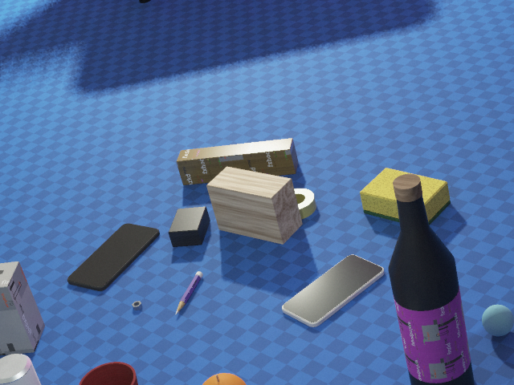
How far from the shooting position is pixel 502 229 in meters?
1.67

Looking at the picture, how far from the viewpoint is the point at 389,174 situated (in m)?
1.78

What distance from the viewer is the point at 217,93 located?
2.22 meters

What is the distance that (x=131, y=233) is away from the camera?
185.9cm

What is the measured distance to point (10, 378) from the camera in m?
1.41

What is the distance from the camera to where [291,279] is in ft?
5.51

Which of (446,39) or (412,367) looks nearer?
(412,367)

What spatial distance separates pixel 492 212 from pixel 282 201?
1.007 feet

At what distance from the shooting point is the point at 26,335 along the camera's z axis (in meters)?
1.65

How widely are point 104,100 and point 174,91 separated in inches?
5.71

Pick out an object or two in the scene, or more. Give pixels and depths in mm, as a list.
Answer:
- phone [113,257]: 1814 mm

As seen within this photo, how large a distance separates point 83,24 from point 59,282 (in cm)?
99.6

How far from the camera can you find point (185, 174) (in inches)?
76.77

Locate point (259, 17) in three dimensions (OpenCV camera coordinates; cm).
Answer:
(0.6, -36.9, 247.2)

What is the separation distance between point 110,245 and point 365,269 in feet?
1.41

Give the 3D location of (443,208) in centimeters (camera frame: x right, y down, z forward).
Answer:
(27.6, 2.3, 173.8)

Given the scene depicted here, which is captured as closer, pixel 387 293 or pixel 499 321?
pixel 499 321

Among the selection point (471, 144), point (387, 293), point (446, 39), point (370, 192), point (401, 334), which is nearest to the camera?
point (401, 334)
